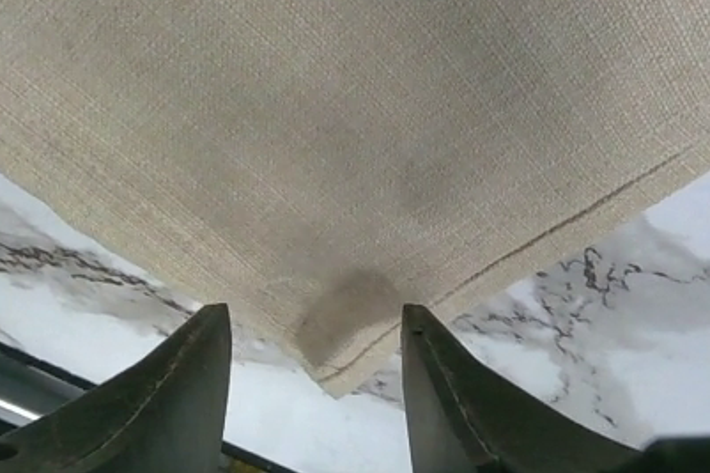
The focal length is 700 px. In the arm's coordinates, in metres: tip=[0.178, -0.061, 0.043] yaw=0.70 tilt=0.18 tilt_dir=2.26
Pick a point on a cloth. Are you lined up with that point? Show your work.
Cloth: at (344, 61)
Going straight down, the gripper lands at: (317, 224)
Error right in the picture ≈ 0.006 m
Error up in the picture ≈ 0.045 m
Picture right, in the arm's axes = (cos(yaw), sin(yaw)) = (cos(0.70), sin(0.70)) = (0.765, 0.644)
Picture up, in the arm's axes = (-sin(yaw), cos(yaw)) = (-0.644, 0.765)
Move = error right × picture right + error up × picture up = 0.006 × (0.765, 0.644) + 0.045 × (-0.644, 0.765) = (-0.024, 0.038) m
Target = tip + move = (0.178, -0.061) + (-0.024, 0.038) = (0.154, -0.023) m
Length of the move = √((-0.024)² + 0.038²) = 0.045 m
Lined up (within 0.02 m)? 0.045 ≥ 0.02, so no
